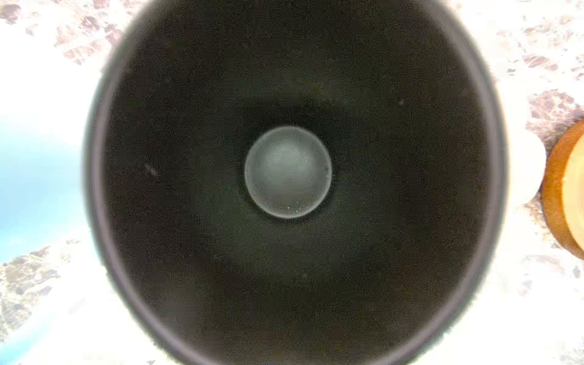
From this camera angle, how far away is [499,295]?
6.17 inches

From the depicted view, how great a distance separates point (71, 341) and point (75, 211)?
9.2 centimetres

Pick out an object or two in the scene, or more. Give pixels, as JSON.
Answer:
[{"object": "black cup", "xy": [287, 172]}]

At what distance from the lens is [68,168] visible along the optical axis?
5.59 inches

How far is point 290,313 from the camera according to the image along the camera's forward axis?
0.066 m

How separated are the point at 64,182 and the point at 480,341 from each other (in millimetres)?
326

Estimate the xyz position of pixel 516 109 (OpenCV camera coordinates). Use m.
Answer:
(0.172, -0.051, 0.152)

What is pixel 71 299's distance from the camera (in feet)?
0.494

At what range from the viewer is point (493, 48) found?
0.150 meters

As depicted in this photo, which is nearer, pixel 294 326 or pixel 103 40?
pixel 294 326

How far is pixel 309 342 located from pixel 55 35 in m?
0.236

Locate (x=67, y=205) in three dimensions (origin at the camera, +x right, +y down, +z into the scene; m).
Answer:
(-0.153, 0.015, 0.144)

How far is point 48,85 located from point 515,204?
0.352 metres

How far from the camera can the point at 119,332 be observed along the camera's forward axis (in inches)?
5.99

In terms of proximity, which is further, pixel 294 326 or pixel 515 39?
pixel 515 39

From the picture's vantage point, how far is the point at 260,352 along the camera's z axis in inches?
2.05

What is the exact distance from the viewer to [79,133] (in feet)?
0.465
